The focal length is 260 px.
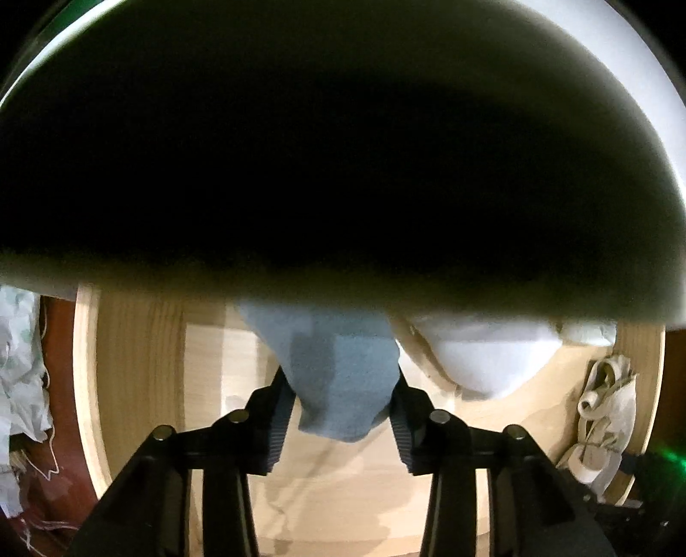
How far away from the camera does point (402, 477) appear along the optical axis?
0.130 meters

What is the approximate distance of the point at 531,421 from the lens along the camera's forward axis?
0.463 feet

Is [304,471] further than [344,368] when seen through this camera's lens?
Yes

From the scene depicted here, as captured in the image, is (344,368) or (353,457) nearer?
(344,368)

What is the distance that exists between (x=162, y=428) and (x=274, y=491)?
97 mm

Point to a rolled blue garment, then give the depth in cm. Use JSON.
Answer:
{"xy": [341, 377], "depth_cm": 8.9}

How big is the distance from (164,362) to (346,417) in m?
0.083

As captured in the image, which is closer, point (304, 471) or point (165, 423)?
point (165, 423)

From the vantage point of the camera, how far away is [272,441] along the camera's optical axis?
0.233 feet

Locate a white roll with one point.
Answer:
(485, 360)

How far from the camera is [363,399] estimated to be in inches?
3.60

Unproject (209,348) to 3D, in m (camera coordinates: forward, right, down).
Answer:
(0.129, -0.070, 0.029)

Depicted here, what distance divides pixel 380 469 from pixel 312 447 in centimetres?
4.4

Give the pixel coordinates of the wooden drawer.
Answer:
[129,364]

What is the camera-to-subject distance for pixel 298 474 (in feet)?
0.411

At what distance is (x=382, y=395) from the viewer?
0.092m

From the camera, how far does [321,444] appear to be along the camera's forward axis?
0.129 meters

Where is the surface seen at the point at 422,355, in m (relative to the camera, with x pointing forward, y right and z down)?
(0.141, 0.048, 0.034)

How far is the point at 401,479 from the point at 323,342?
0.116m

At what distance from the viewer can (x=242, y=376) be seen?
0.130 meters
